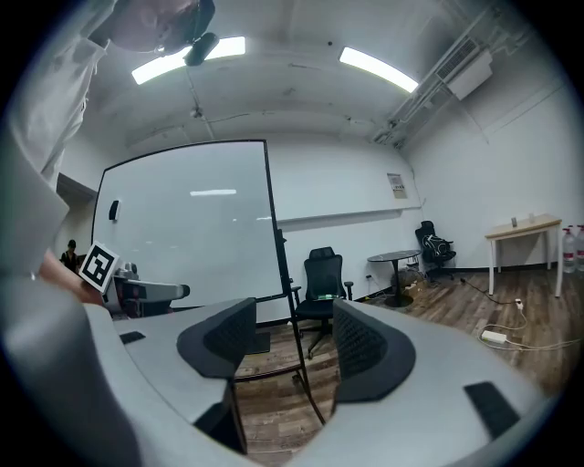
Operator: Depth reading at the point at (317, 161)?
a. 5.08 meters
b. 3.36 meters
c. 2.23 meters
Robot: c
Operator: how far between the point at (317, 161) and the point at (214, 186)
a. 0.95 meters
b. 2.04 meters
Robot: b
Operator: Could you estimate how far the point at (293, 168) is from the camera?
a. 2.15 meters
b. 0.82 meters
c. 1.32 meters
Robot: a
Operator: The point at (394, 176) vs the point at (357, 299): is the first one nearer the camera?
a. No
b. Yes
Robot: a
Operator: So how far away from us is the point at (214, 186) in this picture?
a. 1.42 meters
b. 0.96 meters
c. 0.65 meters
Robot: c
Operator: Estimate how far from the lens the point at (306, 129) is.
a. 2.25 meters
b. 4.19 meters
Robot: a
Operator: How far is the point at (352, 233) from me, looking through this camera?
a. 0.22 meters
b. 2.22 meters
c. 1.03 meters
d. 0.47 meters
Robot: b
